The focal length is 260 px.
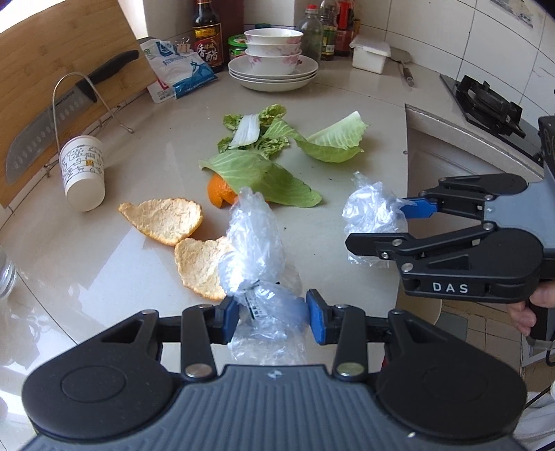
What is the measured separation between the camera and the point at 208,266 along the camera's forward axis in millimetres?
218

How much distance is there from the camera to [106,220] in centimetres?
25.8

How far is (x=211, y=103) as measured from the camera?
1.388ft

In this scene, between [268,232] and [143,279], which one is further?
[143,279]

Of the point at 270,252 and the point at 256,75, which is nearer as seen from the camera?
the point at 270,252

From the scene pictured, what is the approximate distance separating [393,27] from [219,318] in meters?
1.113

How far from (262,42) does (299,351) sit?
470 millimetres

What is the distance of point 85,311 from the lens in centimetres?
19.2

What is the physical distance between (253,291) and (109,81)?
16.73 inches

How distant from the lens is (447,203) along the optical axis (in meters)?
0.172

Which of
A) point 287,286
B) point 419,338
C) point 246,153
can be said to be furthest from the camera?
point 246,153

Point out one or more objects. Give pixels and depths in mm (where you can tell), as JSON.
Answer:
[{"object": "stove", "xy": [492, 107]}, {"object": "tipped paper cup", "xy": [83, 173], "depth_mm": 233}, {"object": "pale counter", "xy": [347, 101], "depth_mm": 440}]

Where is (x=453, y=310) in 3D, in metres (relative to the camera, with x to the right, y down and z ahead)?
(0.889, 0.383, 1.019)

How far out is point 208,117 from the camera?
38.9cm

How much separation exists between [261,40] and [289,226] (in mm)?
354

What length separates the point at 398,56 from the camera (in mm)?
706

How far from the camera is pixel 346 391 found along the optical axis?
5.2 cm

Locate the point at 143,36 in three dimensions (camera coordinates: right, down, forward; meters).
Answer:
(-0.297, -0.446, 0.401)
